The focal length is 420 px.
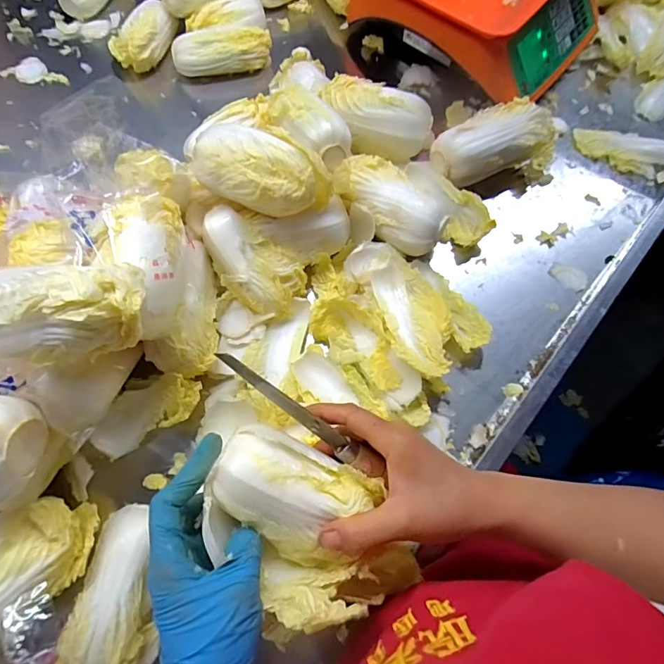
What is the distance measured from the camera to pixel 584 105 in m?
0.555

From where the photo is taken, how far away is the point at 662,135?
53.3 centimetres

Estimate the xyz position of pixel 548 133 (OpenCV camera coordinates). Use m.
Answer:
(0.255, -0.234, 0.481)

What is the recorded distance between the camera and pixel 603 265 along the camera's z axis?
1.584 feet

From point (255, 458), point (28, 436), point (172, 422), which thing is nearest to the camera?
point (255, 458)

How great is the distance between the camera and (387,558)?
0.332 m

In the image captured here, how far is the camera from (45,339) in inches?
10.93

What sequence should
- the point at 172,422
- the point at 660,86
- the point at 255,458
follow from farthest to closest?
the point at 660,86 > the point at 172,422 > the point at 255,458

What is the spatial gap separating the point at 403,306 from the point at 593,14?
50.8 centimetres

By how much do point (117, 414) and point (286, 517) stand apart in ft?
0.724

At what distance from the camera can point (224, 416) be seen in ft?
1.340

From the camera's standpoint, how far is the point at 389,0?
508 millimetres

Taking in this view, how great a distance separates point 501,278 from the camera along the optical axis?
47.8 centimetres

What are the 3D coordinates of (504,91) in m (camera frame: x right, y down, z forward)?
(0.211, -0.295, 0.498)

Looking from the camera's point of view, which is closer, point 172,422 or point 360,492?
point 360,492

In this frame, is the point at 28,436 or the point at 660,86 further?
the point at 660,86

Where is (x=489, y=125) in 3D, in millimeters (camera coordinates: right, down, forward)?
(178, -235, 463)

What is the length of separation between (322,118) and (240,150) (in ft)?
0.383

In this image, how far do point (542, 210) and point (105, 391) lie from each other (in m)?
0.514

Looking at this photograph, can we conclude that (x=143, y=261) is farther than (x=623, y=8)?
No

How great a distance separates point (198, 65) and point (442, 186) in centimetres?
36.8

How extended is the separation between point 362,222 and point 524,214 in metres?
0.211

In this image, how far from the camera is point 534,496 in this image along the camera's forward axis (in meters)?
0.292
